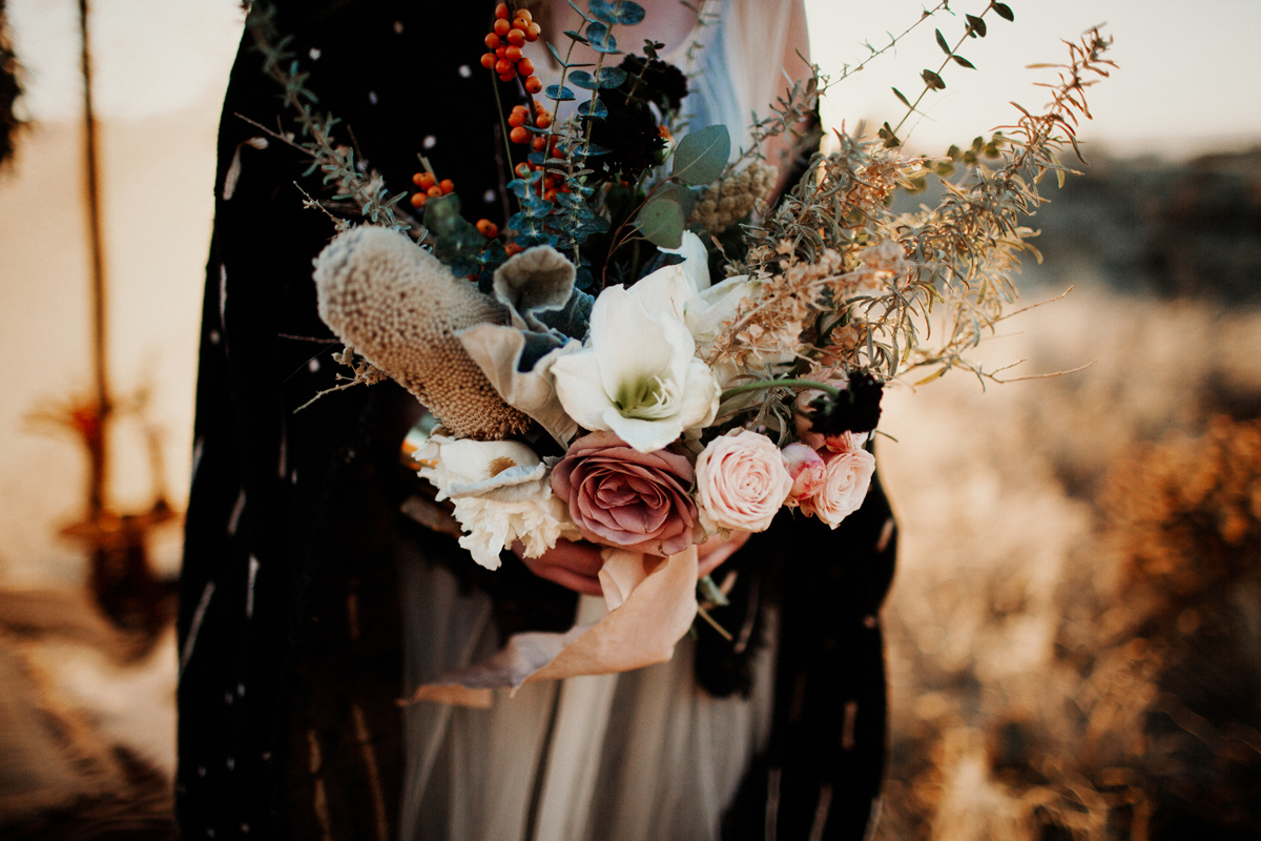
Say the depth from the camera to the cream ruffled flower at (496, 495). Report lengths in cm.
Looks like 39.7 cm.

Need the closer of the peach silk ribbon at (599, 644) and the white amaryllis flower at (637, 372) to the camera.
The white amaryllis flower is closest.

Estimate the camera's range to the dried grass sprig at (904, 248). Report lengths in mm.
It's roughly 446 mm from the lens.

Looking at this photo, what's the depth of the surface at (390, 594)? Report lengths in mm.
The camera is 630 mm from the surface at (390, 594).

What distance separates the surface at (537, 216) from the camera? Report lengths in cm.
It's 41.8 cm away.

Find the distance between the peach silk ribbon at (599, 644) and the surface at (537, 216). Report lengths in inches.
Looks like 10.5 in.

